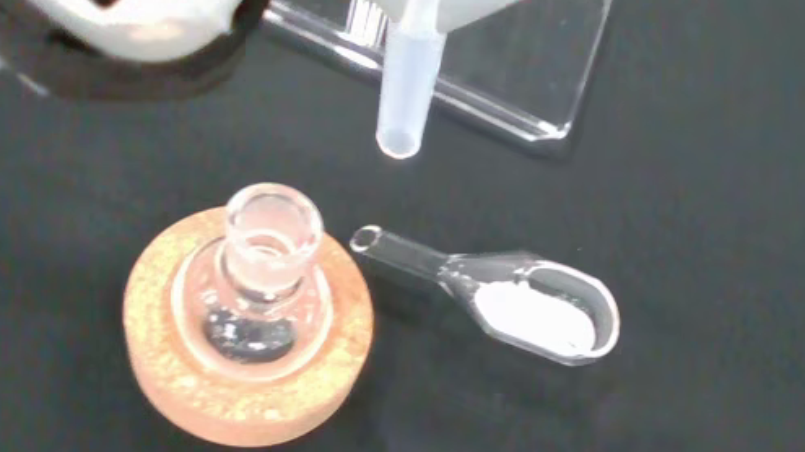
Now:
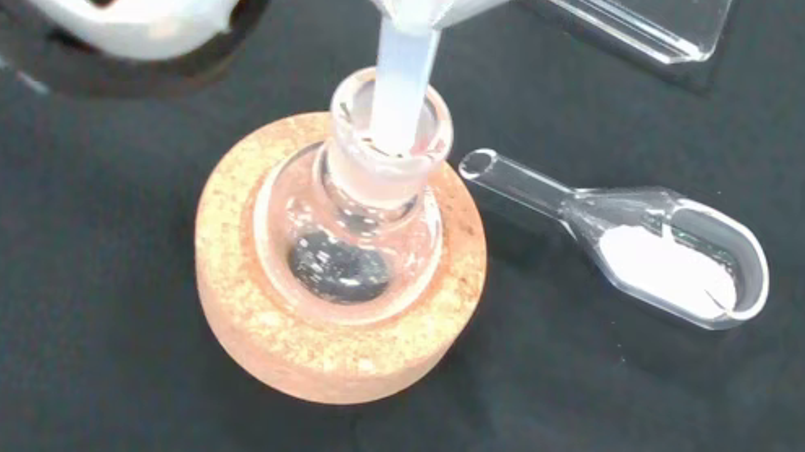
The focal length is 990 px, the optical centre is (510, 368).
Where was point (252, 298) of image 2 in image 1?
[174, 364]
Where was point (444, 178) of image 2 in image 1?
[334, 255]
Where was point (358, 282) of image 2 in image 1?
[264, 345]
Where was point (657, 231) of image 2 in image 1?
[520, 287]
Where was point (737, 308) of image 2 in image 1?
[595, 346]
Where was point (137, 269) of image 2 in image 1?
[79, 343]
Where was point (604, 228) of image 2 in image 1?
[476, 286]
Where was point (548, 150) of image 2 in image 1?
[429, 221]
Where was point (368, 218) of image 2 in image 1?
[263, 297]
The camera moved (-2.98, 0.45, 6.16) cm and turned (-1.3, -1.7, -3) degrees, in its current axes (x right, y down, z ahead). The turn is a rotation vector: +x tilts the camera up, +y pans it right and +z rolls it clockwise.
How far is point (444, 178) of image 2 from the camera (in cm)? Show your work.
Same point in image 1: (334, 255)
Lens distortion: small
Corrected for the turn = (334, 255) rotated by (1.3, 1.7, 3) degrees = (370, 224)
Shift in x = 370 - 444 = -74 px
Pixels from centre = 370 - 510 = -140 px
Depth = (focal length · move right - pixels from centre · move ahead) / shift = (990 · (-2.98) - (-140) · 6.16) / (-74) = (-2950.2 - (-862.4)) / (-74) = -2087.8 / (-74) = 28.2 cm
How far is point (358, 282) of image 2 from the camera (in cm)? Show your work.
Same point in image 1: (264, 345)
Lens distortion: small
Corrected for the turn = (264, 345) rotated by (1.3, 1.7, 3) degrees = (297, 311)
Shift in x = 297 - 358 = -61 px
Pixels from centre = 297 - 510 = -213 px
Depth = (focal length · move right - pixels from centre · move ahead) / shift = (990 · (-2.98) - (-213) · 6.16) / (-61) = (-2950.2 - (-1312.08)) / (-61) = -1638.12 / (-61) = 26.9 cm
